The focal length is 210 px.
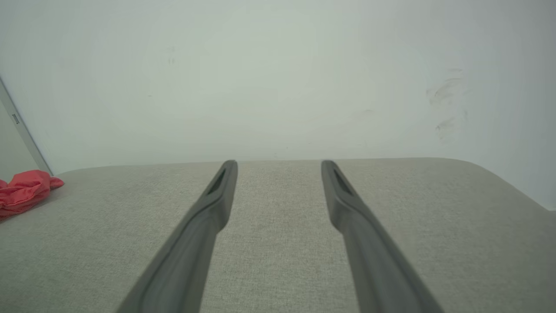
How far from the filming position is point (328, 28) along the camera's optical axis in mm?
520

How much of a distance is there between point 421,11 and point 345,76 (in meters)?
0.216

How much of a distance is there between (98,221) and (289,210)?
1.020ft

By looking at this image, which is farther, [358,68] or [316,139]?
[316,139]

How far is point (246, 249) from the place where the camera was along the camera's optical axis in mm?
261

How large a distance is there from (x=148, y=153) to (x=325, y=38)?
26.77 inches

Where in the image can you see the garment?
(24, 191)

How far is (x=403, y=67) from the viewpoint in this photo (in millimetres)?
530

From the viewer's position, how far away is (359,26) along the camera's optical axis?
50.9 cm

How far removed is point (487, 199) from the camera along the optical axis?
12.36 inches

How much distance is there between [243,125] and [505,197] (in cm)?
59.4

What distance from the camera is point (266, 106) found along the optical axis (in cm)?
61.9

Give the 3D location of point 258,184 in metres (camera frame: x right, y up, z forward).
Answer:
(-0.034, -0.057, 0.397)

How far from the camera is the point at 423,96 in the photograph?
0.549 metres

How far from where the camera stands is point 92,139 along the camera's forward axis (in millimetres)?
756

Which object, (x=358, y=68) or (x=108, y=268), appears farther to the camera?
(x=358, y=68)

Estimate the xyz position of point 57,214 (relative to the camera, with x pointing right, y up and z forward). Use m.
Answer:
(-0.399, -0.111, 0.365)

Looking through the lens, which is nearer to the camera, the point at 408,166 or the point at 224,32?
the point at 408,166
